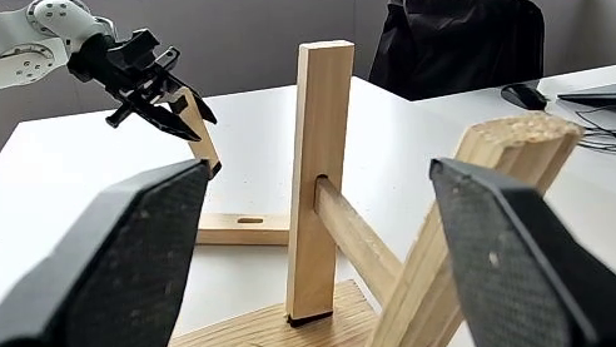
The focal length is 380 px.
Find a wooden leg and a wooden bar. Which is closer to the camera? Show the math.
Wooden leg: pixel (327, 60), depth ~ 26.5 cm
Wooden bar: pixel (358, 242), depth ~ 23.4 cm
Compare the depths: 23.4 < 26.5
Answer: wooden bar
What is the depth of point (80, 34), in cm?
37.9
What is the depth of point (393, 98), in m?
0.861
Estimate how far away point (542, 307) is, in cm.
5.8
